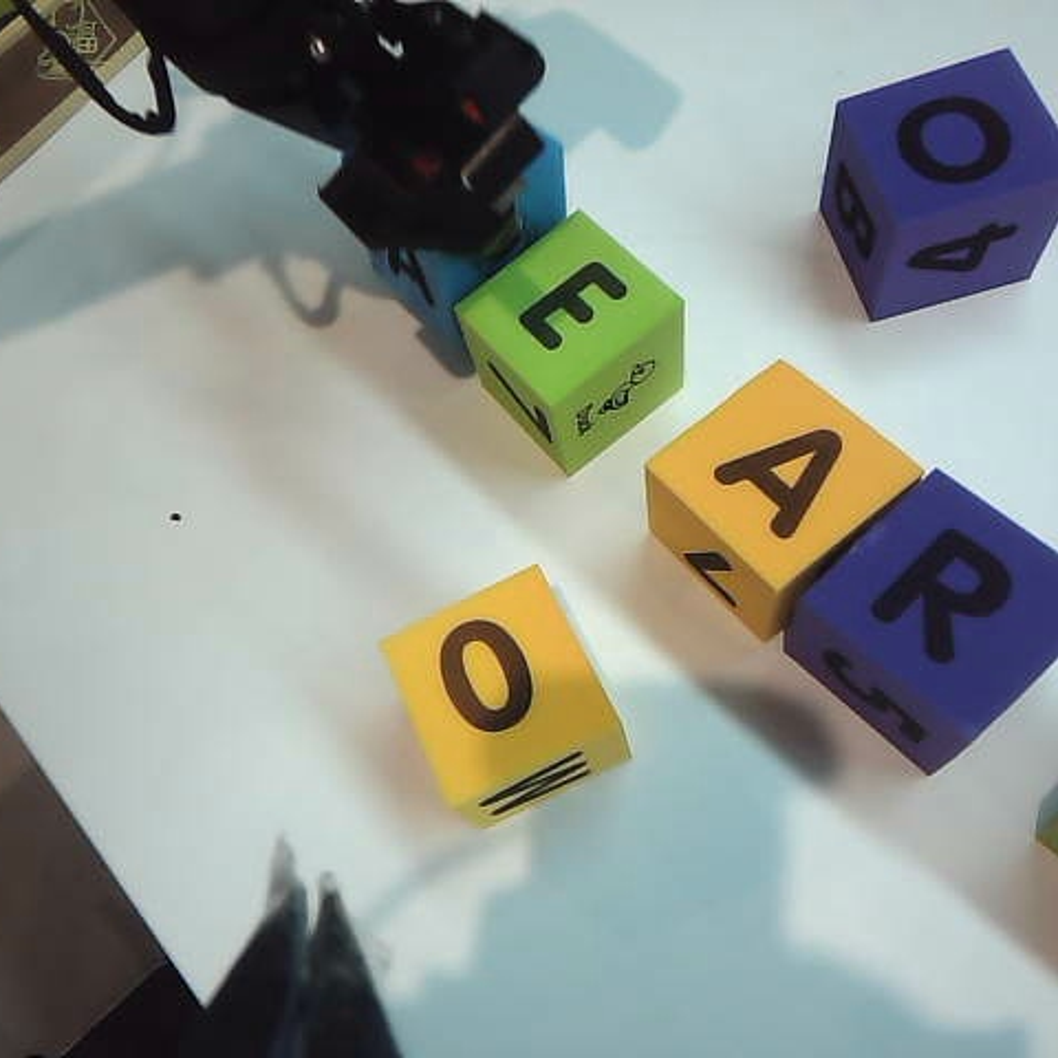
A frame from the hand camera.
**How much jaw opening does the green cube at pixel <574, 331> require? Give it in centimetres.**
6.6 cm or so.

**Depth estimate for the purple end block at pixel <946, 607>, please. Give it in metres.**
The purple end block at pixel <946, 607> sits about 0.247 m away.

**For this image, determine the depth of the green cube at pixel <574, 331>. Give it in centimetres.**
Maybe 30.2 cm.

